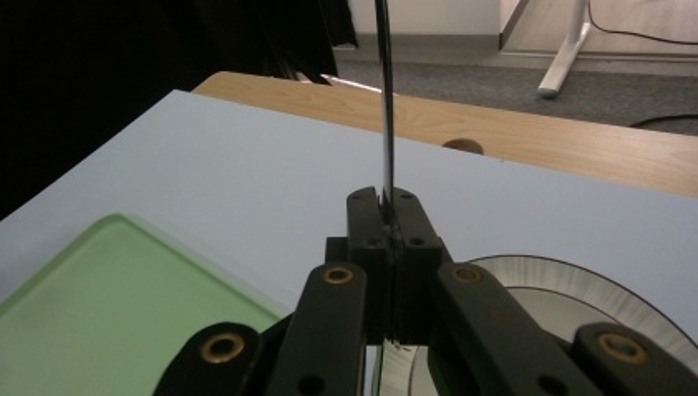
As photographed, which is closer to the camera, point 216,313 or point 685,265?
point 685,265

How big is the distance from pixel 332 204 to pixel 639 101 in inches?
52.52

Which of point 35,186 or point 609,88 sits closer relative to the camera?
point 35,186

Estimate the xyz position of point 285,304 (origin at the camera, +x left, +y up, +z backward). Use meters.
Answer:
(0.054, -0.091, -0.311)

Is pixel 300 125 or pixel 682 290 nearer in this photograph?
pixel 682 290

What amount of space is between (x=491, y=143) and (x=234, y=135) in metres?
0.338

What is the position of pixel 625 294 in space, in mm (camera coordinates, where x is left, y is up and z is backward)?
(-165, -57, -214)

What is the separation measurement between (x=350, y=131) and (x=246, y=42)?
131.2 cm

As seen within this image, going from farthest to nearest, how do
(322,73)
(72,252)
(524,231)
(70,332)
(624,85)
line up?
(322,73)
(624,85)
(72,252)
(70,332)
(524,231)

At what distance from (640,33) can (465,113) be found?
147.1 centimetres

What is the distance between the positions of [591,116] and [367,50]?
3.740ft

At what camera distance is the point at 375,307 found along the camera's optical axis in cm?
8.2

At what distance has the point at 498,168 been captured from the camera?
34.5 cm

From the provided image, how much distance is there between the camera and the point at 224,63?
1.485m

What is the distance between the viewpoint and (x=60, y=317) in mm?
369

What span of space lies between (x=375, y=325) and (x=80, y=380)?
0.359 metres

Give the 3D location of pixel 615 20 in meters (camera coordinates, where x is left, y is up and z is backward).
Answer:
(-1.105, 0.734, -1.476)

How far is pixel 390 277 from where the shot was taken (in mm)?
83

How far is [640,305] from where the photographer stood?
208mm

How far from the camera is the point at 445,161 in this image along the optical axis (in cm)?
36.8

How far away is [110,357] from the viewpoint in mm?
321

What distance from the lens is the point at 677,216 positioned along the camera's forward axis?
0.884 ft

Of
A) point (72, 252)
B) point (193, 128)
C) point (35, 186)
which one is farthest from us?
point (35, 186)
